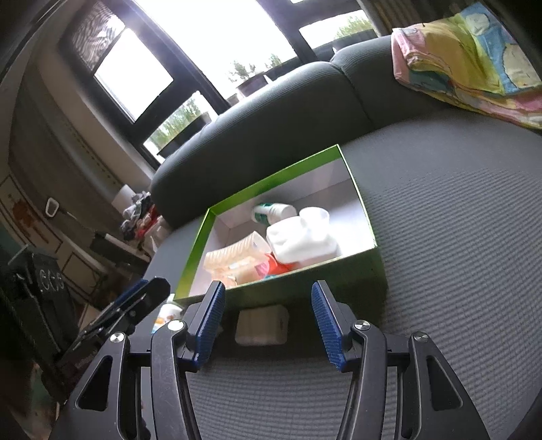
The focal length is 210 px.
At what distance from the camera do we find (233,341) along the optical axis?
0.805 feet

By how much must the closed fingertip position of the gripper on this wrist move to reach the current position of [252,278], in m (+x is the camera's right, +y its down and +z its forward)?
(-0.022, 0.020, 0.122)

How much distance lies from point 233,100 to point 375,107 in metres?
0.975

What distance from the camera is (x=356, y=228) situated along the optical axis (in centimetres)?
25.4

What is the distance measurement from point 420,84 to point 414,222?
361 mm

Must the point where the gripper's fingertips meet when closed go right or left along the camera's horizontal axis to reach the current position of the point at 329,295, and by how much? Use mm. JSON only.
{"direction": "right", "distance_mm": 29}

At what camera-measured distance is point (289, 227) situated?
0.250 metres

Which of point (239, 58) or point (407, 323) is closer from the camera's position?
point (407, 323)

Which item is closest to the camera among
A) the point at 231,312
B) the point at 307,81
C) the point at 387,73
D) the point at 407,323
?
the point at 407,323

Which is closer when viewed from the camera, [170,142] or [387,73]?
[387,73]

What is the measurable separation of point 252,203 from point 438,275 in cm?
32.1

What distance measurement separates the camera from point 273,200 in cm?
37.8

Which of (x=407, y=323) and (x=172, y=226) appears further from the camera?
(x=172, y=226)

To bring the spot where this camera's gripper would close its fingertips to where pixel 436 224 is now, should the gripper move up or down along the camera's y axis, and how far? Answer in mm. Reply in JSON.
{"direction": "up", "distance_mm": 45}

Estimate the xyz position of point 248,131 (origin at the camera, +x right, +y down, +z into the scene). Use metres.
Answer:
(-0.055, -0.265, 0.504)

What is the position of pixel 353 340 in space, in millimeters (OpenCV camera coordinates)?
(34, 44, 71)

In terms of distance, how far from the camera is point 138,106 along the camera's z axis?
100.3 centimetres

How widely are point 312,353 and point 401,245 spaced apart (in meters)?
0.151

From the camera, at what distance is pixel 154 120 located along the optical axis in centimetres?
106.8

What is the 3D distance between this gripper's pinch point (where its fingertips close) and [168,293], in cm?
8.0

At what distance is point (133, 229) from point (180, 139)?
78.4cm

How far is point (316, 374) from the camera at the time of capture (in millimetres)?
163

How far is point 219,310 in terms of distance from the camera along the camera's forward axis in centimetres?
9.8

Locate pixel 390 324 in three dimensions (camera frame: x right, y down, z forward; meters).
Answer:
(0.112, 0.086, 0.156)

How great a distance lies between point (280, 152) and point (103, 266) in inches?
97.37

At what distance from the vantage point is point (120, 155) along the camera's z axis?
1100 millimetres

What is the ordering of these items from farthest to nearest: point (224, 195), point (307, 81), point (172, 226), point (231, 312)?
point (172, 226), point (224, 195), point (307, 81), point (231, 312)
